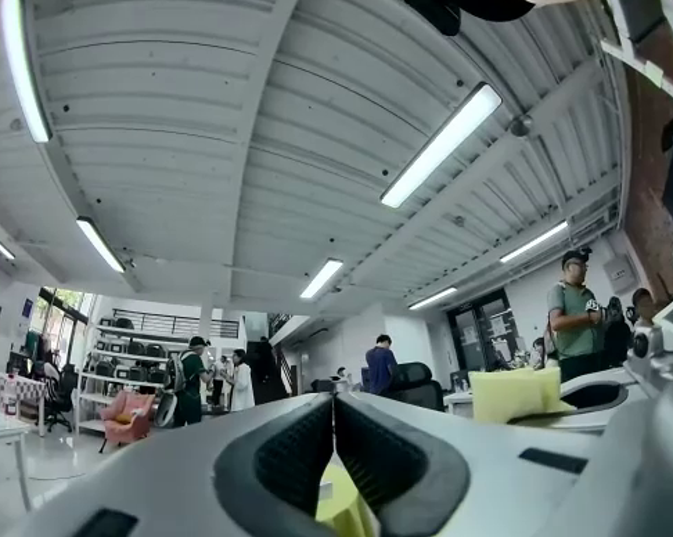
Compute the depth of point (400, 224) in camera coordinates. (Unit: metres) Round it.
2.7
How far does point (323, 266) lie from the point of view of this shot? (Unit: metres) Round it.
2.6
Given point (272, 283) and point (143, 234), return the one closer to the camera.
point (143, 234)
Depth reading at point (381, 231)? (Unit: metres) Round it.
2.8
